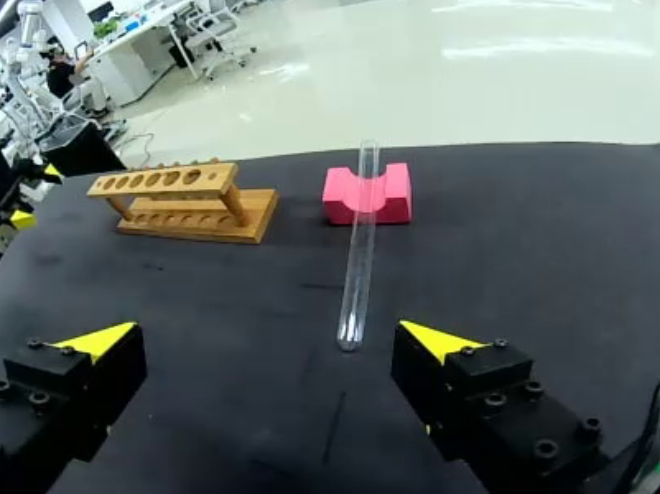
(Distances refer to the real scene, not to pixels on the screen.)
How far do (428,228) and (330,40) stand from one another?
2.910 m

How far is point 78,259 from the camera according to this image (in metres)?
0.430

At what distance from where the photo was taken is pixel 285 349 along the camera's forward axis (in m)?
0.279

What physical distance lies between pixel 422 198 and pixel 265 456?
271 millimetres

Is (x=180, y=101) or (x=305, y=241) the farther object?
(x=180, y=101)

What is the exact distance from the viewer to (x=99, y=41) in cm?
287.9

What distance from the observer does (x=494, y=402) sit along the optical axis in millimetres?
67

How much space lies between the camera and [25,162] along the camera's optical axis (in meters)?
0.396

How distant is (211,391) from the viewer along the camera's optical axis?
26.9 cm

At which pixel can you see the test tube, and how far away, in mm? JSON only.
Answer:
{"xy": [361, 251], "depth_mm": 315}

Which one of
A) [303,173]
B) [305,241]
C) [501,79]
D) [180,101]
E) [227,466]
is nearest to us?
[227,466]

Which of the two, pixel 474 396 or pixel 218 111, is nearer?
pixel 474 396

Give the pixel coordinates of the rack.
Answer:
[186,201]

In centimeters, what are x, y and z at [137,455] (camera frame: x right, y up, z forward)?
(-16.2, -19.7, 23.8)

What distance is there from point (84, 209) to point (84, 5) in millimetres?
6775

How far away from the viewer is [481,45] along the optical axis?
6.576ft

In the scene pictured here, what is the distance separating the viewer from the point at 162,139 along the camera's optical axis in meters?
2.357

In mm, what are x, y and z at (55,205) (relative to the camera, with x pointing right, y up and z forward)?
(-582, 74, 571)

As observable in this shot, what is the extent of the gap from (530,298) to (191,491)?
308 millimetres
